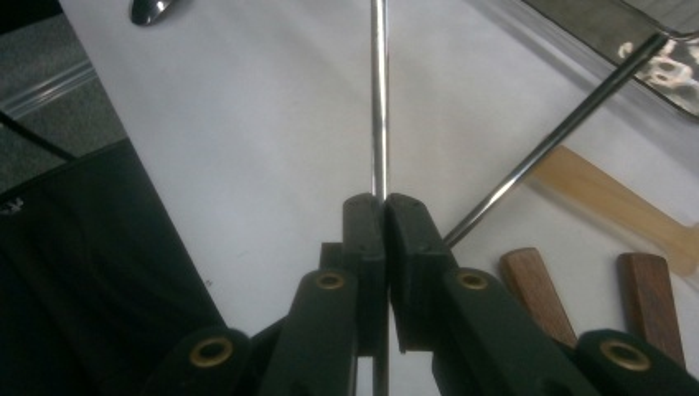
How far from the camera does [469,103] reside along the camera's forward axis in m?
0.20

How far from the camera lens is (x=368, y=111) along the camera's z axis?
0.654ft

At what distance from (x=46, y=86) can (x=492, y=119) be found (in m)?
1.34

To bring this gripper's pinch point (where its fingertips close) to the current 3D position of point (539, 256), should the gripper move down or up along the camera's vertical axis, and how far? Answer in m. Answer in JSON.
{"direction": "down", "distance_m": 0.018}

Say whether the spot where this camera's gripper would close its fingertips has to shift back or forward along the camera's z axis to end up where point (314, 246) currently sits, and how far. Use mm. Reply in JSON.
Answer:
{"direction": "forward", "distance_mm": 56}

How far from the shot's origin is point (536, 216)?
16.9 cm

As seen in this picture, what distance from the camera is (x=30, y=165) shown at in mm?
940

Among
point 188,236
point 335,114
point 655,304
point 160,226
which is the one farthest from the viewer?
point 160,226

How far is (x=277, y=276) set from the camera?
6.47 inches

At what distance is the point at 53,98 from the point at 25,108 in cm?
8.0

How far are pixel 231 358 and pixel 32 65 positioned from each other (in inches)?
58.23

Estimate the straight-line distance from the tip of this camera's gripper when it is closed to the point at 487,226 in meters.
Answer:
0.08

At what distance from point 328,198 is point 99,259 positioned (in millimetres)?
174

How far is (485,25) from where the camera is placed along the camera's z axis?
8.67 inches

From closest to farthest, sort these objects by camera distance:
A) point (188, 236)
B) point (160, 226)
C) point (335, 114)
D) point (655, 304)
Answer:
point (655, 304), point (188, 236), point (335, 114), point (160, 226)

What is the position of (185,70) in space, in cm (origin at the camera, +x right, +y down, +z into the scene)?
(-10.1, -7.9, 22.0)

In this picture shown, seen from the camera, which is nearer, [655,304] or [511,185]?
[655,304]

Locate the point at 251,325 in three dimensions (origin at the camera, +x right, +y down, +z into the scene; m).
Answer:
(-0.043, 0.056, 0.156)

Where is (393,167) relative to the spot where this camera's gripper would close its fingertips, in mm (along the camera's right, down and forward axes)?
(14, -22, 72)

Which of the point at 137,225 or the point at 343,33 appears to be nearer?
the point at 343,33

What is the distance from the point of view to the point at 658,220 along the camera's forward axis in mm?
152

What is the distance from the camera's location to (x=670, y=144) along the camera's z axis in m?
0.18

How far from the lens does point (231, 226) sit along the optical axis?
176mm

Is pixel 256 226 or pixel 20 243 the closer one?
pixel 256 226

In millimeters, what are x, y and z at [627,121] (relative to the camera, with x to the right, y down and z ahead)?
(146, -40, 187)

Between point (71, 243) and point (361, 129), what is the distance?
216mm

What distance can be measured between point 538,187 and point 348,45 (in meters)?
0.14
